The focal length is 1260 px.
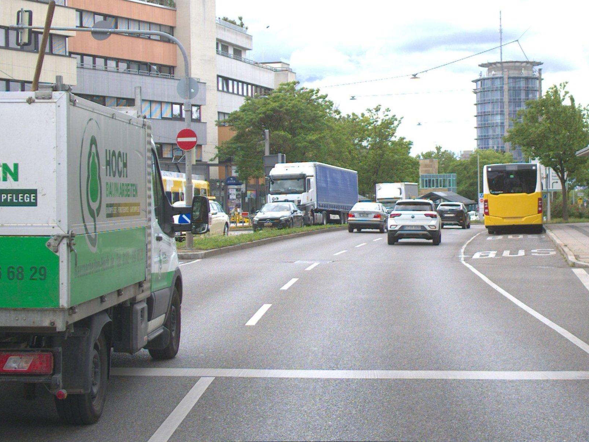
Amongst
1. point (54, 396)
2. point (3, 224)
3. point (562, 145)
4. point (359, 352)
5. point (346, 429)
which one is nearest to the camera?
point (3, 224)

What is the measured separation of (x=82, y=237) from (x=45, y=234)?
744 mm

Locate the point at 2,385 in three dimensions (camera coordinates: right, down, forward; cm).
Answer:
(-154, 86, 669)

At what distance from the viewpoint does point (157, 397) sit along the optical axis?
9723 mm

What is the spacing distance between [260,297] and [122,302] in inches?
416

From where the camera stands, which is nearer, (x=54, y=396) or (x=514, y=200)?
(x=54, y=396)

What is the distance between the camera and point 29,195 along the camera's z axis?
630 centimetres

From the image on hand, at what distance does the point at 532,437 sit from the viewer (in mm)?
8207

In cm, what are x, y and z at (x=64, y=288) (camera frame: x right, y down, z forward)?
(-124, 36, 682)

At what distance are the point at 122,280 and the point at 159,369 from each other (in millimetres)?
2832

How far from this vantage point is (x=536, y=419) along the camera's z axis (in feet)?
28.8

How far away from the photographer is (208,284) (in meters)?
21.5

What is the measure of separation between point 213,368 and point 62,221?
4705mm

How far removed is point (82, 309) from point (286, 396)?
118 inches

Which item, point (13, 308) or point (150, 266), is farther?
point (150, 266)

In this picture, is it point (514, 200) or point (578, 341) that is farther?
point (514, 200)

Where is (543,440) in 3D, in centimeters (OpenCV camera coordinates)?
(161, 141, 813)

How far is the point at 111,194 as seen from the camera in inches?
320

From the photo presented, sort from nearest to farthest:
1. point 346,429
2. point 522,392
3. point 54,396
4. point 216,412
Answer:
1. point 54,396
2. point 346,429
3. point 216,412
4. point 522,392

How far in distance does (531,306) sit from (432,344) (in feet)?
15.8

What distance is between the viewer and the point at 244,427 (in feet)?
27.8

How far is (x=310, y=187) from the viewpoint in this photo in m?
75.6

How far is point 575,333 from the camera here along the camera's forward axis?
1407cm
